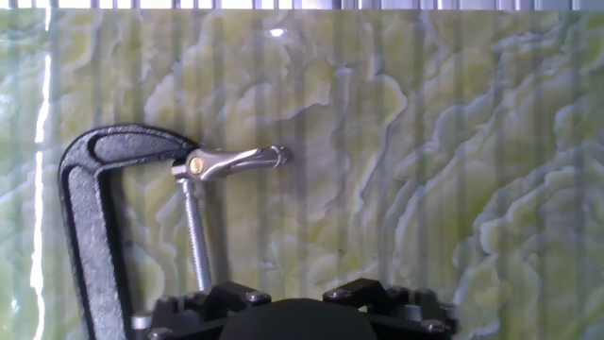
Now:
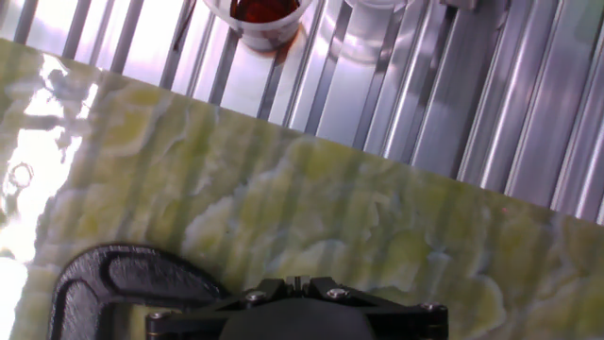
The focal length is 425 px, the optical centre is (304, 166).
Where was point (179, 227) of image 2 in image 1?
[139, 108]
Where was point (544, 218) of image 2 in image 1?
[413, 17]
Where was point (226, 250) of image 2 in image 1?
[180, 116]
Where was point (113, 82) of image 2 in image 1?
[54, 14]
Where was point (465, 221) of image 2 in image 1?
[355, 38]
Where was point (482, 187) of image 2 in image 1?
[360, 8]
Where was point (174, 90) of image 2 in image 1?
[102, 7]
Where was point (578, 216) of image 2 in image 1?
[440, 8]
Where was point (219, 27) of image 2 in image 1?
out of view
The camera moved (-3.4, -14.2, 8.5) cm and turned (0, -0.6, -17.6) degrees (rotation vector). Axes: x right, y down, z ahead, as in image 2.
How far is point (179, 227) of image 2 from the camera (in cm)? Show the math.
Match in image 1: (139, 108)
Lens distortion: small
Without the rotation = (139, 108) rotated by (0, 0.6, 17.6) degrees = (169, 62)
Parallax in y = 62 - 227 = -165 px
Pixels from centre = 62 - 166 = -104 px
Depth = (focal length × move down - pixels from centre × move ahead) / parallax = (425 × (-14.2) - (-104) × 8.5) / (-165) = (-6035 - (-884)) / (-165) = -5151 / (-165) = 31.2 cm
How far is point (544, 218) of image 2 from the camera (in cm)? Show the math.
Match in image 1: (413, 17)
Lens distortion: small
Without the rotation = (413, 17) rotated by (0, 0.6, 17.6) degrees = (458, 57)
Parallax in y = 57 - 218 = -161 px
Pixels from centre = 57 - 166 = -109 px
Depth = (focal length × move down - pixels from centre × move ahead) / parallax = (425 × (-14.2) - (-109) × 8.5) / (-161) = (-6035 - (-926.5)) / (-161) = -5108.5 / (-161) = 31.7 cm
